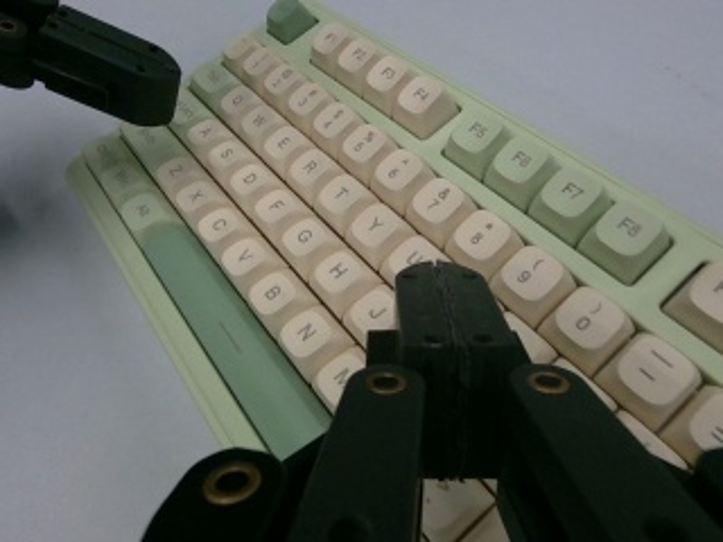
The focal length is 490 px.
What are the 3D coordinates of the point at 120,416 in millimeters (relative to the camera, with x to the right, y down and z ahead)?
(-84, 51, 178)

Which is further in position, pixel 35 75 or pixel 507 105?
pixel 507 105

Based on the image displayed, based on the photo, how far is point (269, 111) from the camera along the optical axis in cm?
19.9

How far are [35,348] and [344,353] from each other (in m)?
0.14

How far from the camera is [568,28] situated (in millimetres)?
234

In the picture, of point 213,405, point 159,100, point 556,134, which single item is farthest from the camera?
point 556,134

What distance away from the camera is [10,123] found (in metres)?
0.30

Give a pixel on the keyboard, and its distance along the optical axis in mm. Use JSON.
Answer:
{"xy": [288, 170], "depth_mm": 185}

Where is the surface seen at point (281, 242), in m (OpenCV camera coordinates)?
(-0.027, -0.009, 0.167)

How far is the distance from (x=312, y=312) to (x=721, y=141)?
169 mm

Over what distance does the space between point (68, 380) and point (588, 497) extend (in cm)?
19.7

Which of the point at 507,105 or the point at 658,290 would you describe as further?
the point at 507,105

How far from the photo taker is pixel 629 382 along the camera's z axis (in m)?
0.11

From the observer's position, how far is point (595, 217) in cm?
13.5

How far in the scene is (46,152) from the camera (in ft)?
0.90

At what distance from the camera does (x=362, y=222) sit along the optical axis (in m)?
0.16

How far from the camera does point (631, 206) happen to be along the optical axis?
130 mm

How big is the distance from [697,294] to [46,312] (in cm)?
23.5
